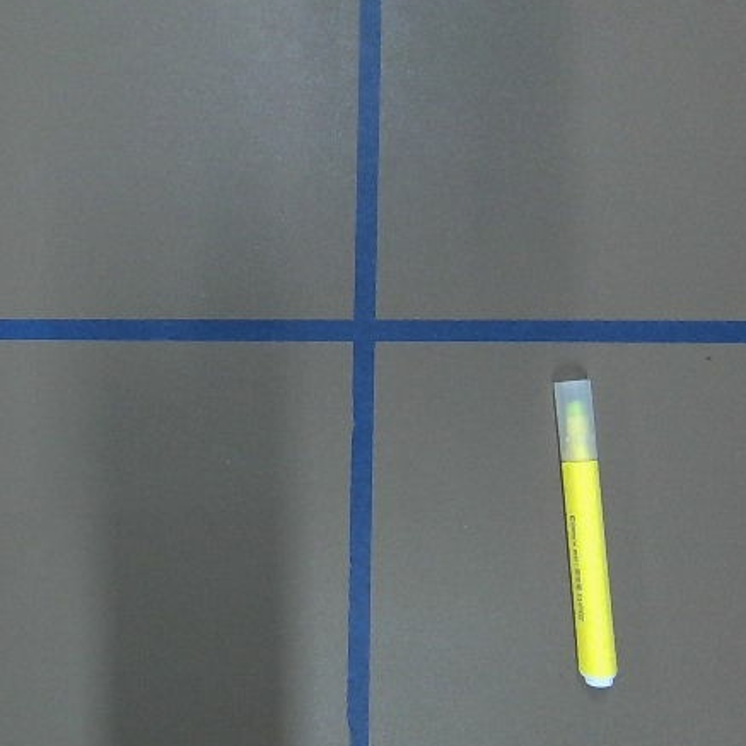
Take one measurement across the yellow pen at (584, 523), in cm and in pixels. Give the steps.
Physical size ≈ 13.3 cm
Endpoints: (571, 382), (599, 686)
Size in pixels = √((599 - 571)² + (686 - 382)²) = 305 px
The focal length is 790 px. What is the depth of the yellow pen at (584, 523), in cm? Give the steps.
Depth = focal length · physical size / size in pixels = 790 · 13.3 / 305 = 34.4 cm
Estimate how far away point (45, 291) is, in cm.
38.4
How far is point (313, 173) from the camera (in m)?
0.372
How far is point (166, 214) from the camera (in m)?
0.379
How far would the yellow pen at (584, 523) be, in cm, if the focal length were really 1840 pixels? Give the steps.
Depth = focal length · physical size / size in pixels = 1840 · 13.3 / 305 = 80.2 cm
